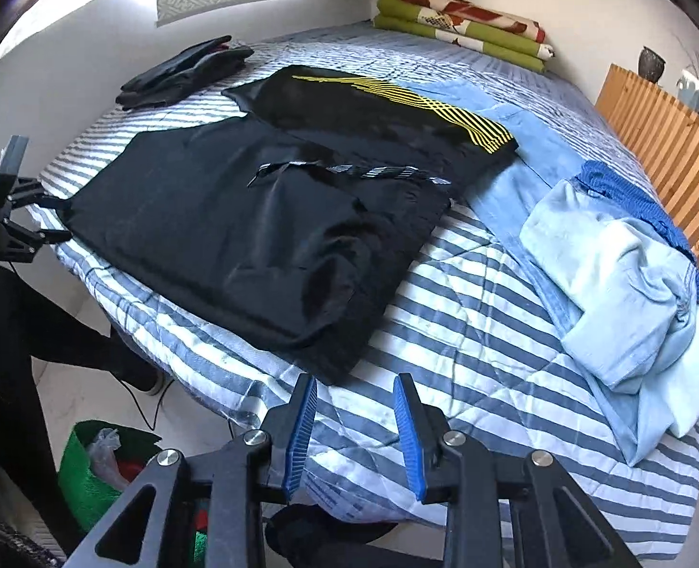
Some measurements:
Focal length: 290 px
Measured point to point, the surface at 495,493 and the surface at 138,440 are 52 centimeters apart.
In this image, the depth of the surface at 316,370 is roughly 16 centimeters.
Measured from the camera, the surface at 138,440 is 35 centimeters away.
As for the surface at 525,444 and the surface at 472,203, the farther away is the surface at 472,203.
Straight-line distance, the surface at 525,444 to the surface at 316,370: 14 centimeters.
